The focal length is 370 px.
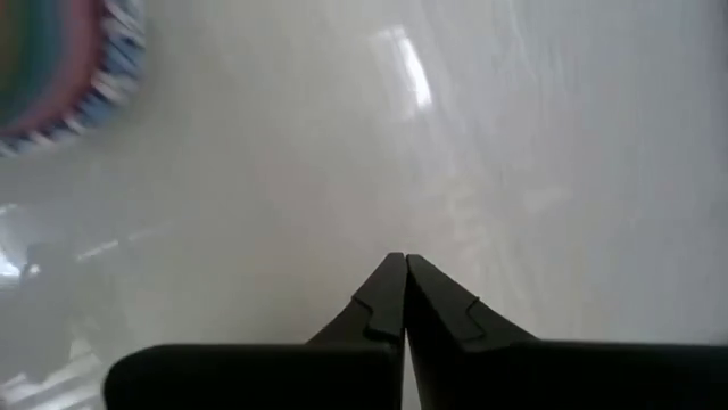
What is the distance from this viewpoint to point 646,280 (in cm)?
33.5

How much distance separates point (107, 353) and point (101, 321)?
0.031 m

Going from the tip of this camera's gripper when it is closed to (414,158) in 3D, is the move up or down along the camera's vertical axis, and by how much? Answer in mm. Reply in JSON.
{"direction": "up", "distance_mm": 59}

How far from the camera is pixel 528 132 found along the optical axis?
0.314 m

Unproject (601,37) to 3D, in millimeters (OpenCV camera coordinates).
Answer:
(198, -142, 303)

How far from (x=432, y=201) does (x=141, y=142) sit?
250 mm

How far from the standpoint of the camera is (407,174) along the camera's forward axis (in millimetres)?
314

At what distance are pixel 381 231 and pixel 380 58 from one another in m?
0.144

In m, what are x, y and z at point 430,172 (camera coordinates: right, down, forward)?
(0.057, -0.029, 0.313)

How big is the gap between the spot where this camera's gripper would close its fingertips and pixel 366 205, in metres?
0.209

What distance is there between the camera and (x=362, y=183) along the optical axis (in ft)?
1.032

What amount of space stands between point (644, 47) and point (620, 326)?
0.814ft

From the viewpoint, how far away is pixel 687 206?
1.071ft

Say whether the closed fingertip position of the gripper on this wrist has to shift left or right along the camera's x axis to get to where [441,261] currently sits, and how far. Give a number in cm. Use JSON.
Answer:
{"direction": "right", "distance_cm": 5.9}

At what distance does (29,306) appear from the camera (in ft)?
1.058

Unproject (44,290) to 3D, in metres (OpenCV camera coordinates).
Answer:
(-0.282, 0.074, 0.321)

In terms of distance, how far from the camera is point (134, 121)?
30.2cm

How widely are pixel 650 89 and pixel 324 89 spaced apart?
27.7cm

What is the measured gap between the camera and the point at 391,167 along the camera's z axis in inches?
12.34

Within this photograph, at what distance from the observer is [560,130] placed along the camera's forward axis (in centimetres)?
31.4

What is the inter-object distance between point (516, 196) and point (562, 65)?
0.378ft

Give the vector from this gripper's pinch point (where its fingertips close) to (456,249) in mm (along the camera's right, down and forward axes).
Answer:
(72, 20, 216)
